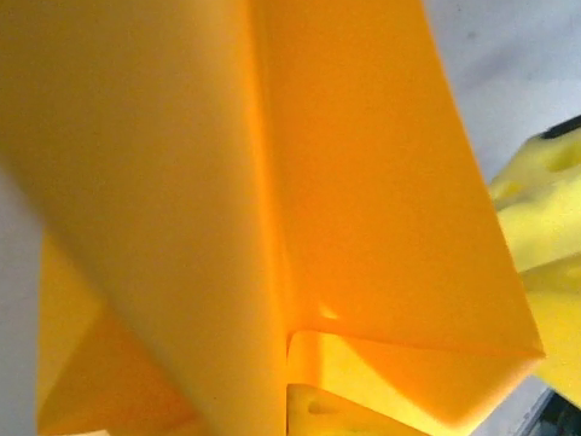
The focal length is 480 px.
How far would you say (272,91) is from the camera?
9.3 centimetres

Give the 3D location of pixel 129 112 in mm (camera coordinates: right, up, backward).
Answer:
(-25, 16, -72)

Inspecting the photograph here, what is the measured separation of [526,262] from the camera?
0.328 ft

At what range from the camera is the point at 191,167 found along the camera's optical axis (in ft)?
0.253

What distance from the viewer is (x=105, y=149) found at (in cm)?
7.0

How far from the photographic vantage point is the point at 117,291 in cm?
6.9

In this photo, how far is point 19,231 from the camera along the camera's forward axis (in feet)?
0.240

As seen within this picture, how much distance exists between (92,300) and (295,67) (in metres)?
0.056

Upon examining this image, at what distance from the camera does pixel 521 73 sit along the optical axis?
0.575 ft

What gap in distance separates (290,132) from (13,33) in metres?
0.049

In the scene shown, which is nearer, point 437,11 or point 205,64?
point 205,64

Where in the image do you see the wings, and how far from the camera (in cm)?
(376, 161), 9.0 cm

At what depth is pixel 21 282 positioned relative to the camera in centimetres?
7.5

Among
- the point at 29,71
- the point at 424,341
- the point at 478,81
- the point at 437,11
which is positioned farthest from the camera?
the point at 478,81

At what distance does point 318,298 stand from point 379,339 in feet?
0.048

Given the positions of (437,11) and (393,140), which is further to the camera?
(437,11)

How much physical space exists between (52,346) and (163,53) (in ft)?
0.165

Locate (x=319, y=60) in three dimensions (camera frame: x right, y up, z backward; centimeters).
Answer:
(0.5, 3.0, -9.1)
